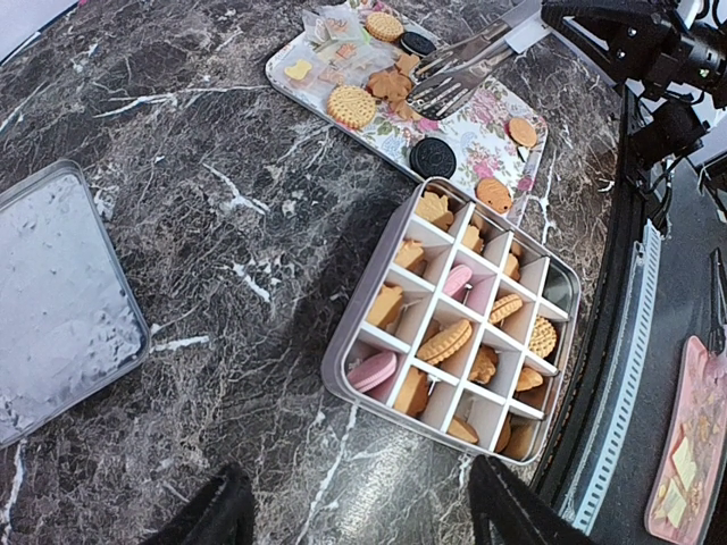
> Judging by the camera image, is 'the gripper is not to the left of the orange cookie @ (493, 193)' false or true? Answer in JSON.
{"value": "false"}
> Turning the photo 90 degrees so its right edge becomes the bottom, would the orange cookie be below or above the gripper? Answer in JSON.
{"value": "below"}
